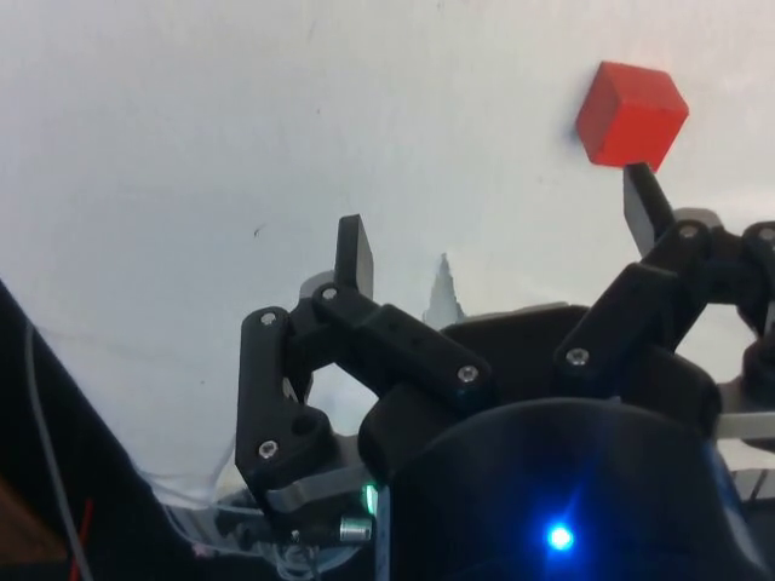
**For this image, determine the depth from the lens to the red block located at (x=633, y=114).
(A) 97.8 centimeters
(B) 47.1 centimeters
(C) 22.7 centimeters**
(B) 47.1 centimeters

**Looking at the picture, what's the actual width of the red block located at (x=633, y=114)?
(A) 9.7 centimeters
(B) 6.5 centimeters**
(B) 6.5 centimeters

